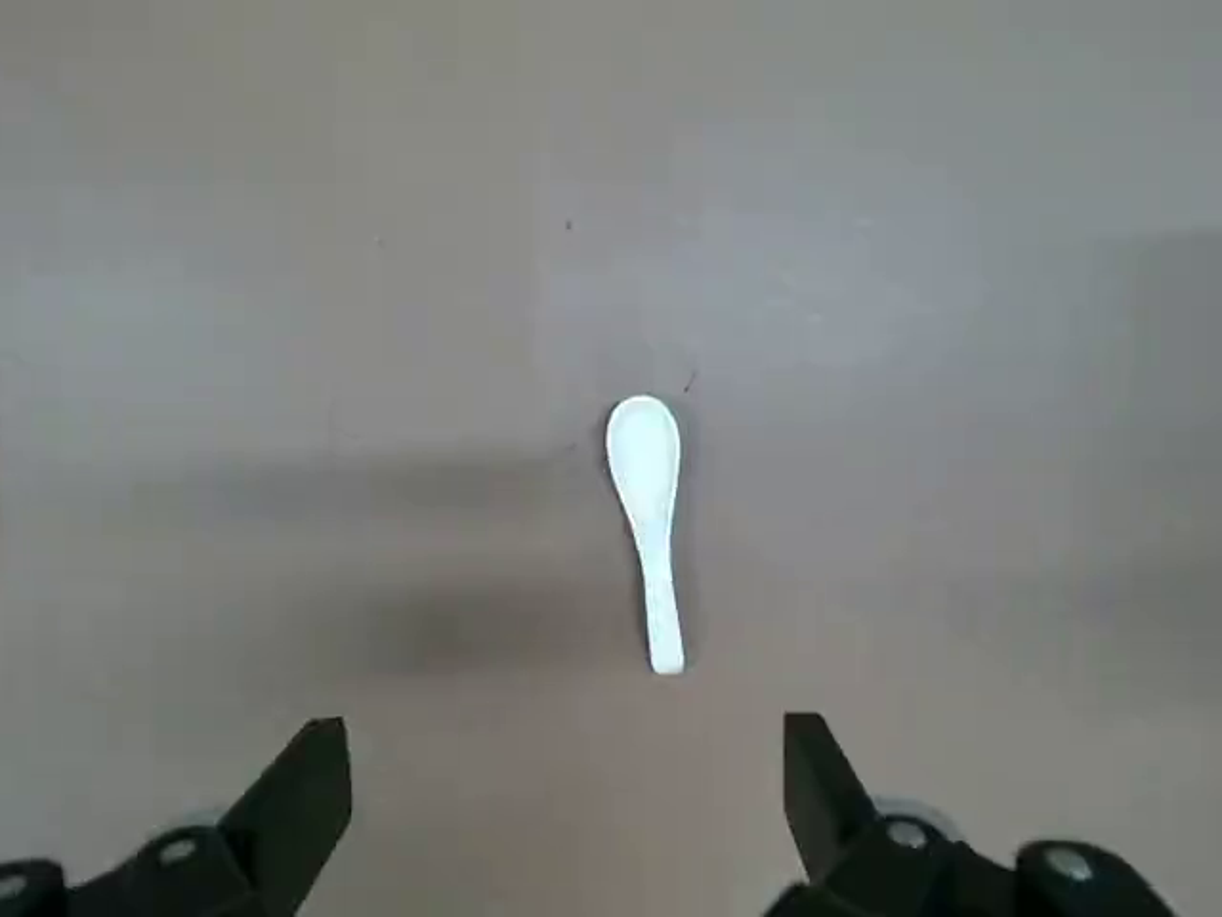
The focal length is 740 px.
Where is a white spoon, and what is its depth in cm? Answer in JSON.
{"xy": [642, 430], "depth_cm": 35.6}
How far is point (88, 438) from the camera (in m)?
0.379
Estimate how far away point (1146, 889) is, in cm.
8.6
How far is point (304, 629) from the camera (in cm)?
38.9
